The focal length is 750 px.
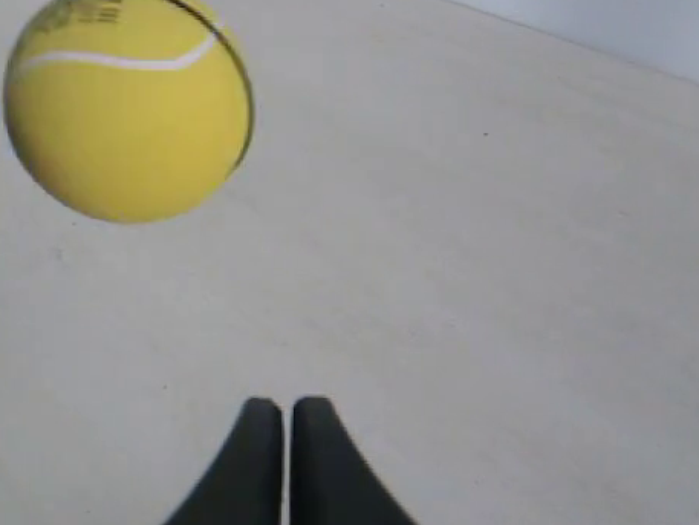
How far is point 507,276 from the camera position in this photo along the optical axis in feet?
1.208

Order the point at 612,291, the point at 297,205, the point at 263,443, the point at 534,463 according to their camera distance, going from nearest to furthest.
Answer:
the point at 263,443
the point at 534,463
the point at 612,291
the point at 297,205

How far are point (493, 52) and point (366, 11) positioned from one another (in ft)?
0.400

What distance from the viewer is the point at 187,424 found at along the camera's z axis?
0.976 ft

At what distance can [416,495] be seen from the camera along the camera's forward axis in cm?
27.6

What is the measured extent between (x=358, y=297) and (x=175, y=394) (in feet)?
0.318

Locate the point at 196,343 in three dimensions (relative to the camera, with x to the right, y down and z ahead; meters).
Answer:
(-0.068, 0.036, 0.332)

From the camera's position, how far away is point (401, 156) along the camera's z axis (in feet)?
1.476

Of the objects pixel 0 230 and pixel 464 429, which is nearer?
pixel 464 429

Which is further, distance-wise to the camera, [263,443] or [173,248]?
[173,248]

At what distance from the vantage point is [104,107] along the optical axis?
0.130 metres

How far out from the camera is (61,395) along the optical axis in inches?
12.13

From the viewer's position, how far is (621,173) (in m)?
0.436

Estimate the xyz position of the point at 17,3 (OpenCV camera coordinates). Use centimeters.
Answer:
(-28.8, -22.5, 63.8)

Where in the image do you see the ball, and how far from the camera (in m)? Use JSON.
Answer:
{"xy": [127, 97], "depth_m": 0.130}

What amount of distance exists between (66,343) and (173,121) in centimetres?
22.6

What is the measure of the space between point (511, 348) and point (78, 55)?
245mm

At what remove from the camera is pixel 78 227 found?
0.396 meters
